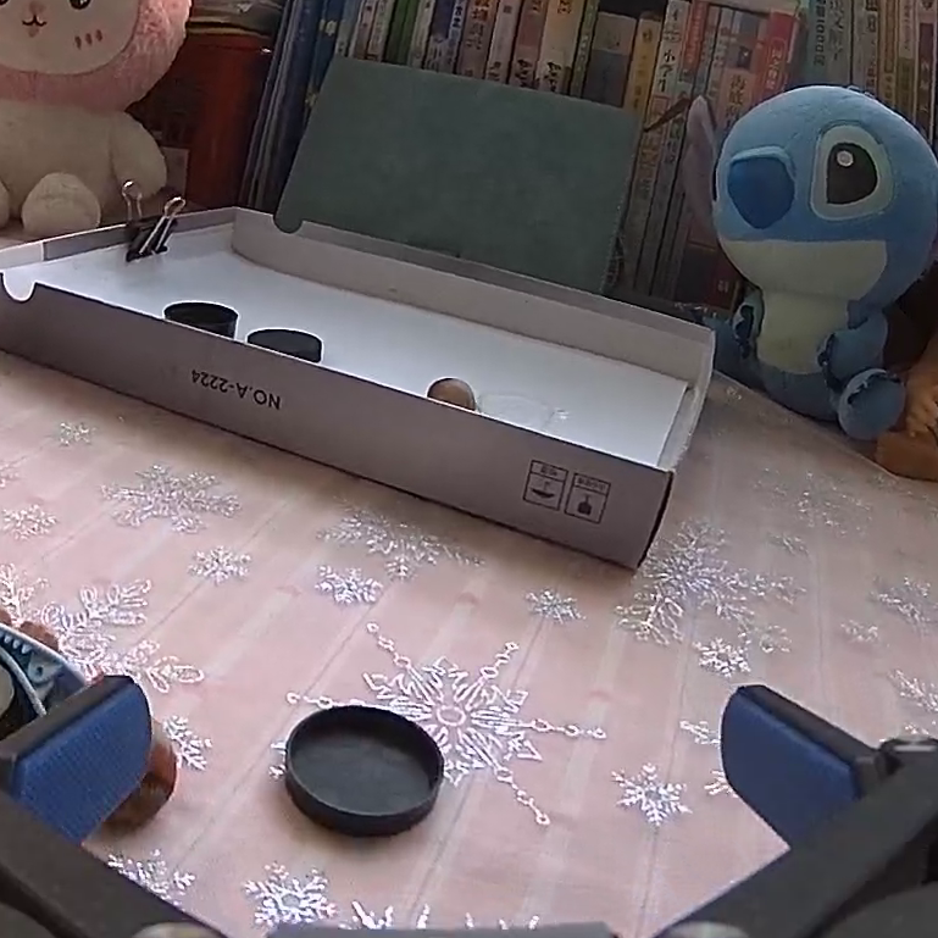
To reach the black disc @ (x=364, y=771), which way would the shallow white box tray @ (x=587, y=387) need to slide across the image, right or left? left
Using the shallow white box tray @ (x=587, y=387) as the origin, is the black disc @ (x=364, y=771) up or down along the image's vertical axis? down
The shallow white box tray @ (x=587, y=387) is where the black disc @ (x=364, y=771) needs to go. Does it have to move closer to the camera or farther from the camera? farther
